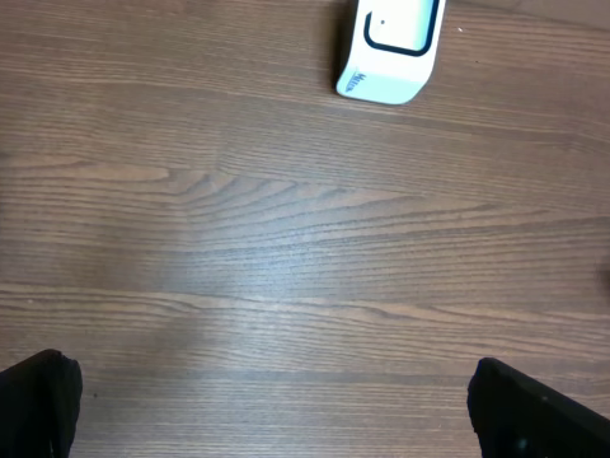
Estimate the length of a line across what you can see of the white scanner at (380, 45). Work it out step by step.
Real span: about 9.1 cm
Endpoints: (345, 40), (434, 55)
Span in the image = sqrt((434 - 345)^2 + (55 - 40)^2) = 90 px
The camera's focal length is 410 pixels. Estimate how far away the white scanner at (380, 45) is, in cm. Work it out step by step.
Depth = focal length * real span / span in the image = 410 * 9.1 / 90 = 41.5 cm
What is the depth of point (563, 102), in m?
0.520
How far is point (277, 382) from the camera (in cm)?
40.9
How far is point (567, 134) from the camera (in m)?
0.514
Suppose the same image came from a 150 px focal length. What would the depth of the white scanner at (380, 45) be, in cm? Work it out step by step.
Depth = focal length * real span / span in the image = 150 * 9.1 / 90 = 15.2 cm
